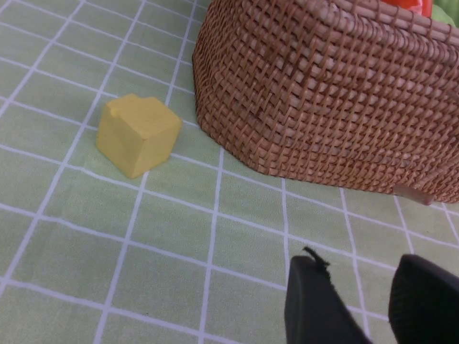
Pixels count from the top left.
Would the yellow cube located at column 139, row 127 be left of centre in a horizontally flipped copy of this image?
no
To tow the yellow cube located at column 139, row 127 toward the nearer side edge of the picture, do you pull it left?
yes
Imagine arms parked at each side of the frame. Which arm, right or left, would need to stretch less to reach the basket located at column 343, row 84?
right
